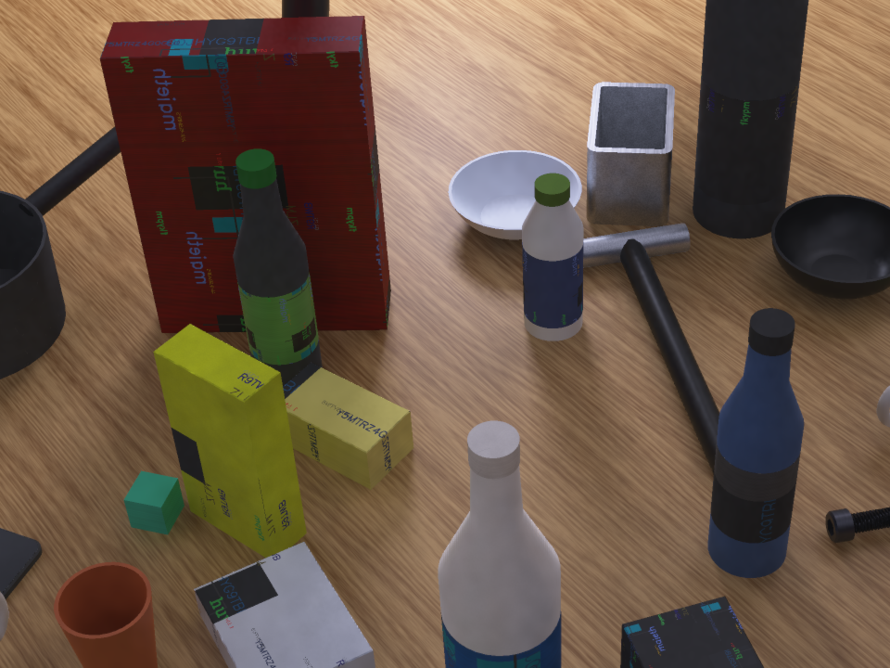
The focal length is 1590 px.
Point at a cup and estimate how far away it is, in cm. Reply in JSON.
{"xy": [106, 611], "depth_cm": 116.0}
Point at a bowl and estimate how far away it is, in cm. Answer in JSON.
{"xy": [504, 189], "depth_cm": 157.8}
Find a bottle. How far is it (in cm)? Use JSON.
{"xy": [273, 274], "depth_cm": 128.9}
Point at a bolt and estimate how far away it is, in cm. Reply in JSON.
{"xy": [855, 522], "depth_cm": 122.0}
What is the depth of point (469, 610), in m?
0.961
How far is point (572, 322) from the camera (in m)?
1.411
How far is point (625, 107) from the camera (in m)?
1.579
